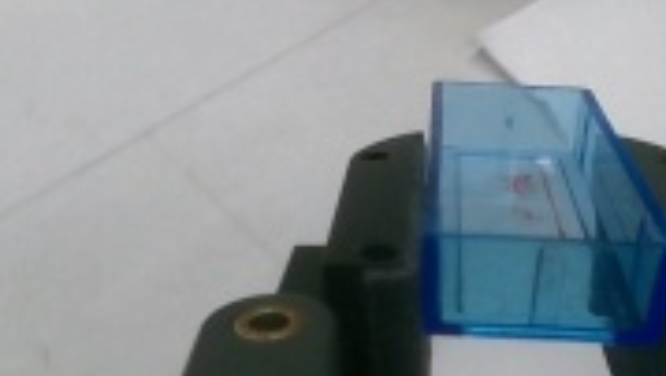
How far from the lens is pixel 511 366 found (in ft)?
0.69

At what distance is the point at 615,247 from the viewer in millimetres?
83

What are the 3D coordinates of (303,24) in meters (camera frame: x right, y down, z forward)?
(-0.009, -0.055, 0.287)

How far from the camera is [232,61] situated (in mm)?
274

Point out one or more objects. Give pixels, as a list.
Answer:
- clear blue cap (537, 217)

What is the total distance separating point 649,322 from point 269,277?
15.2 centimetres

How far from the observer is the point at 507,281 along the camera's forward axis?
85mm

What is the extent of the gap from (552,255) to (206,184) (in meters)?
0.17

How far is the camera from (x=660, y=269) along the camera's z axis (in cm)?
8.0

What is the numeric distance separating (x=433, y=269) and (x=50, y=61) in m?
0.21

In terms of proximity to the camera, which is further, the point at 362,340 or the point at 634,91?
the point at 634,91

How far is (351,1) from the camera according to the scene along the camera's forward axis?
11.62 inches

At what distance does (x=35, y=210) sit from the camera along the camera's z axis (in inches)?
9.24

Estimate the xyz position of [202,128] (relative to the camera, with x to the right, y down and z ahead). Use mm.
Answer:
(-38, -17, 256)

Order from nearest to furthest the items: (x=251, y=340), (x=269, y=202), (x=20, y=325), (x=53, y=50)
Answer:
(x=251, y=340)
(x=20, y=325)
(x=269, y=202)
(x=53, y=50)

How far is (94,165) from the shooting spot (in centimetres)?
24.5

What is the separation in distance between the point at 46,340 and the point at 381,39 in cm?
14.5
